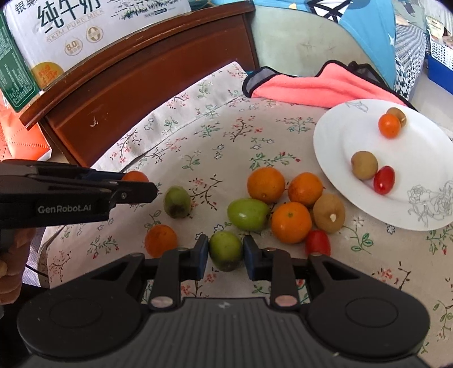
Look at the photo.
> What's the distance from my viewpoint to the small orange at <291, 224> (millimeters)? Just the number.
147
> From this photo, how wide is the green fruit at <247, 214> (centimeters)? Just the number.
3.5
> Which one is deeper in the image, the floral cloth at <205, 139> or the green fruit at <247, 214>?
floral cloth
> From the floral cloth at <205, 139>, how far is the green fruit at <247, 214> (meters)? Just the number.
0.154
